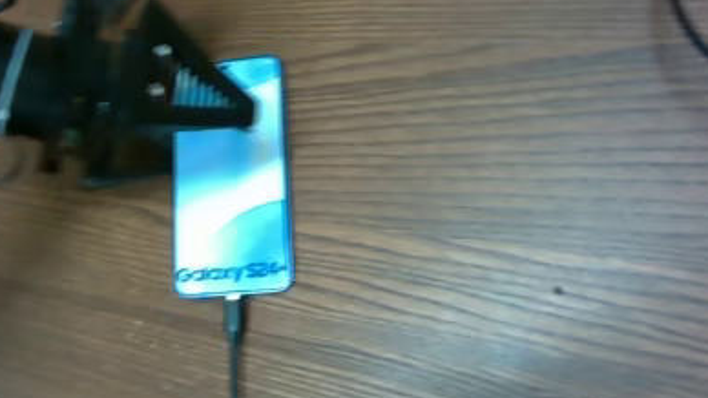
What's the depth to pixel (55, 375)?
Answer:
0.397 metres
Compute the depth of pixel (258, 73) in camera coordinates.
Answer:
0.395 metres
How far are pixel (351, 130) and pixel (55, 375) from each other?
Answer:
0.271 metres
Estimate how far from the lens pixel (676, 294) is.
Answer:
0.310 metres
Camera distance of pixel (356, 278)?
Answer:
0.355 metres
